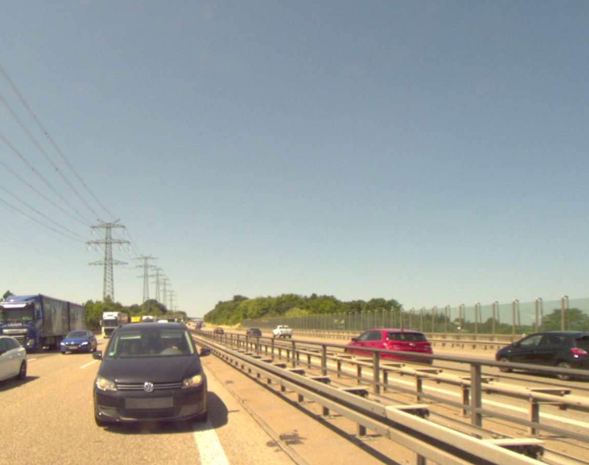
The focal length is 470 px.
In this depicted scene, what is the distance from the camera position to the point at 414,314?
1980 inches

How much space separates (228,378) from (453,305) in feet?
116

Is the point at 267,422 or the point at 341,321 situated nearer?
the point at 267,422

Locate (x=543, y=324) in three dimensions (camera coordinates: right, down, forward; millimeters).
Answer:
(15151, 6254, 35007)

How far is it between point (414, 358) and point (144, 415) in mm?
10310

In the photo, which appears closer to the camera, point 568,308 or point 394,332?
point 568,308

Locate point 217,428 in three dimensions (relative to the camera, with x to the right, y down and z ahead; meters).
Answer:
(-1.21, 3.08, 7.08)

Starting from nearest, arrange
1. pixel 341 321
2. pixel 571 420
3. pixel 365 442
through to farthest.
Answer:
1. pixel 365 442
2. pixel 571 420
3. pixel 341 321

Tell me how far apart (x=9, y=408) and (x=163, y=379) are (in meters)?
4.86

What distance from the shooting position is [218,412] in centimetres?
829

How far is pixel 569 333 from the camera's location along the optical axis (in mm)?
33013

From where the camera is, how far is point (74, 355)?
24.7 metres

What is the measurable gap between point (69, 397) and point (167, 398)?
543 cm

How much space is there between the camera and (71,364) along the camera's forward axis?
18397 mm

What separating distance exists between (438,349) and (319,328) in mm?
65151

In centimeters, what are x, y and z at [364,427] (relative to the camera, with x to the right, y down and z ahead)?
(65, 187, 461)

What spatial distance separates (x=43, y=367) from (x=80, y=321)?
25148 mm

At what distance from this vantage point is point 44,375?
14.3 m

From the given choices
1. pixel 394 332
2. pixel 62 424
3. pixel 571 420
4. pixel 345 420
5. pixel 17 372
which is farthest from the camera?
pixel 394 332

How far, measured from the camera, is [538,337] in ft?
115

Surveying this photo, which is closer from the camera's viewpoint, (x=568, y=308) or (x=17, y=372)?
(x=17, y=372)

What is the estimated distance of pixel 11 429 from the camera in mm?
6388

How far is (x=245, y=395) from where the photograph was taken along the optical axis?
997 centimetres
